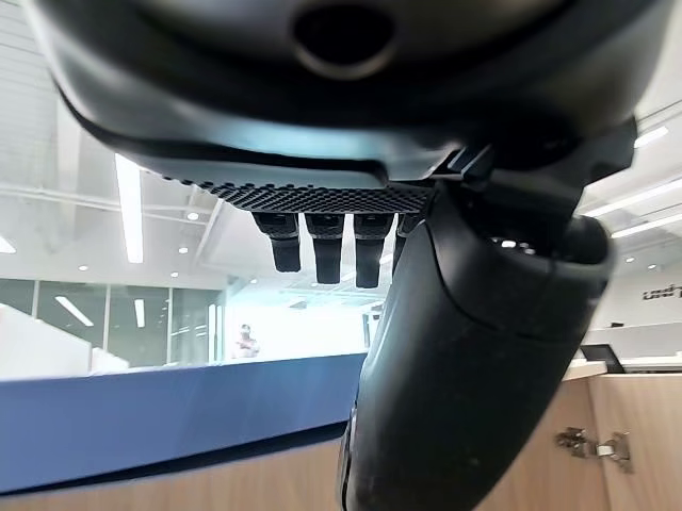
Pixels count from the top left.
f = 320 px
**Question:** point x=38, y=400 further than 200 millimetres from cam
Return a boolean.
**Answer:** false

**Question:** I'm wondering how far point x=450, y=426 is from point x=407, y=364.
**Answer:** 16 millimetres

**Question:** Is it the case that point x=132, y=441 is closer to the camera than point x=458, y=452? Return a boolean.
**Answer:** false

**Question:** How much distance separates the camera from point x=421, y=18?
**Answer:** 45 millimetres

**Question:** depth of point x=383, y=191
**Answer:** 85 millimetres

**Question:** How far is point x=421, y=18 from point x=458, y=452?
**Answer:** 80 millimetres

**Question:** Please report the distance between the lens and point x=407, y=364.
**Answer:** 69 millimetres

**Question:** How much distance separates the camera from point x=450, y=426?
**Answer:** 68 millimetres

